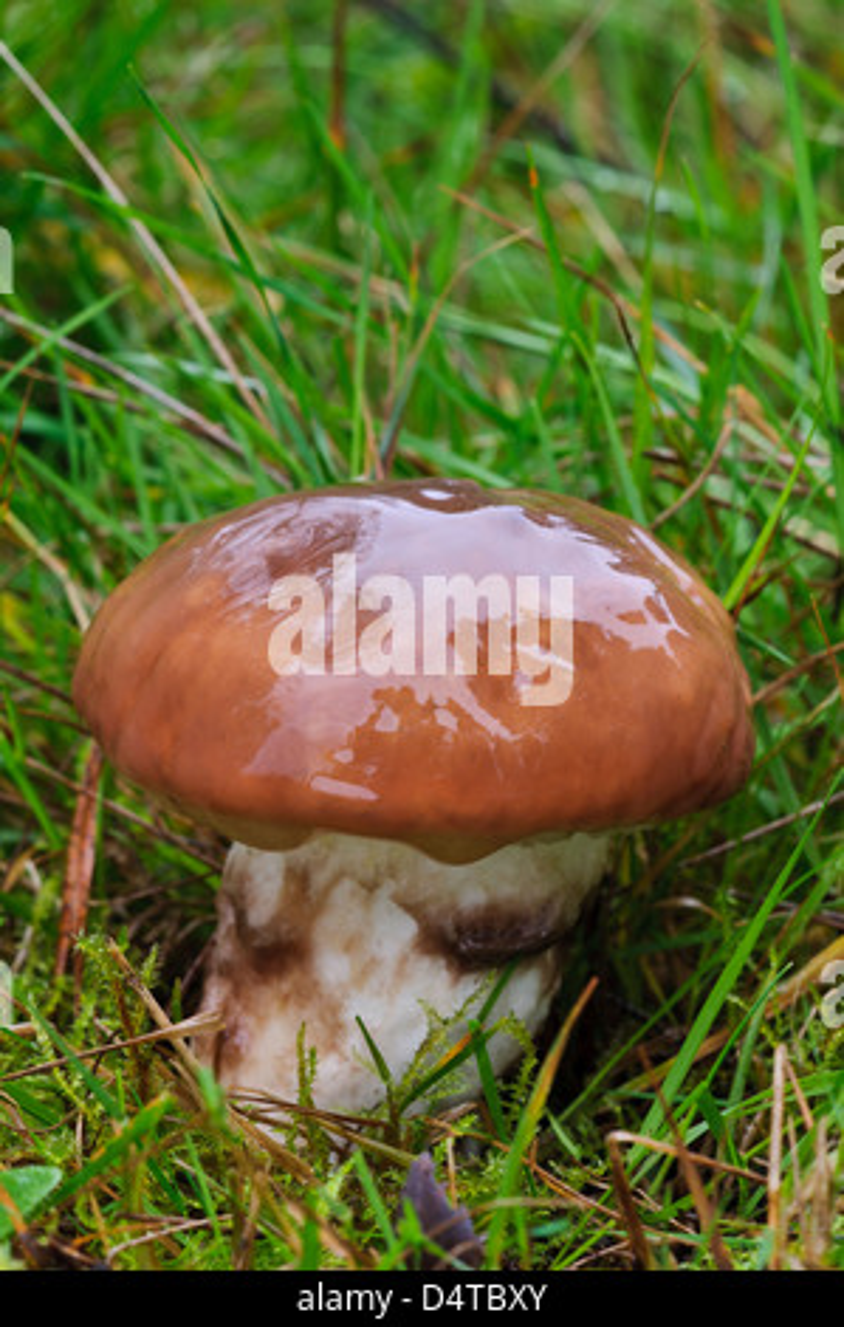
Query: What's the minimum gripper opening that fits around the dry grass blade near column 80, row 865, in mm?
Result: 4
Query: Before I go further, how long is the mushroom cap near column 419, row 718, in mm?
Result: 72
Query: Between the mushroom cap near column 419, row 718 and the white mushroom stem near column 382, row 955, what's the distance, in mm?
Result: 41
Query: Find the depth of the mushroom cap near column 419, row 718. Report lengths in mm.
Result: 206
